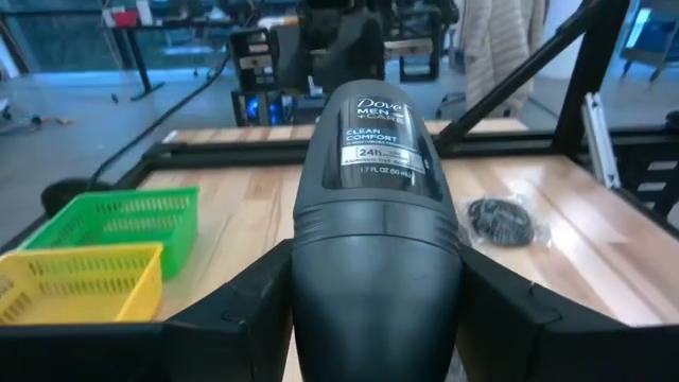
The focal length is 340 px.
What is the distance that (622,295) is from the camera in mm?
331

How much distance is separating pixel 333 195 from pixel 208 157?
569 mm

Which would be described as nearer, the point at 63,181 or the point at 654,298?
the point at 654,298

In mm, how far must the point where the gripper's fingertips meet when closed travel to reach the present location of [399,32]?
232

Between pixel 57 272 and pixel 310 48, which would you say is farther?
pixel 57 272

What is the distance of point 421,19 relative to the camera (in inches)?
10.90

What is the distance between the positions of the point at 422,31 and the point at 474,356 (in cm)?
26.2

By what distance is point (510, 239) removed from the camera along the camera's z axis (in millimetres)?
399

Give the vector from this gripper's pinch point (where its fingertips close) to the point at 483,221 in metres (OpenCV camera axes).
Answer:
(0.164, 0.014, 0.313)

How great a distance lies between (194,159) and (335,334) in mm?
593

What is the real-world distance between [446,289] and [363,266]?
0.02 meters

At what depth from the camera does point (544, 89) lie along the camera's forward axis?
342.5cm

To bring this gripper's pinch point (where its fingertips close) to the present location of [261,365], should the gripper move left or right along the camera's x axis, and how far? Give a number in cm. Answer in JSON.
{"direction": "left", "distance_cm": 2.7}

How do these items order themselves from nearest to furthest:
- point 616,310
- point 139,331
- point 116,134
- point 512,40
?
point 139,331
point 616,310
point 512,40
point 116,134

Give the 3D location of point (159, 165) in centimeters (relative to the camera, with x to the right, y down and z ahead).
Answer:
(-31.5, -5.0, 59.1)

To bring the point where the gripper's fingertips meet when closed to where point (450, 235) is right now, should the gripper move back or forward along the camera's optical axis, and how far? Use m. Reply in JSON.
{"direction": "back", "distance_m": 0.022}

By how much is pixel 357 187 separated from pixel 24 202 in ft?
9.60

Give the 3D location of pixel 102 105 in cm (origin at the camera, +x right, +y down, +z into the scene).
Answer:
(-272.7, -100.9, 386.9)

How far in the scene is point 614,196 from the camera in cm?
47.8

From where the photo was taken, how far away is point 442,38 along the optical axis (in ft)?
0.91

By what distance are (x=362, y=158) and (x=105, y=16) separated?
4.82 metres

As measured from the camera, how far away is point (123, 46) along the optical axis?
426.5 centimetres

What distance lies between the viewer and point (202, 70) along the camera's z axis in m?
4.42

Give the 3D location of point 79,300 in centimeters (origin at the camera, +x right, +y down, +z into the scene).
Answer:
(-26.6, 10.8, 34.4)

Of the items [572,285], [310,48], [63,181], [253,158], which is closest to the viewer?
[310,48]

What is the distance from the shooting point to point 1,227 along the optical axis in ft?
6.39

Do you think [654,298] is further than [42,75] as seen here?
No
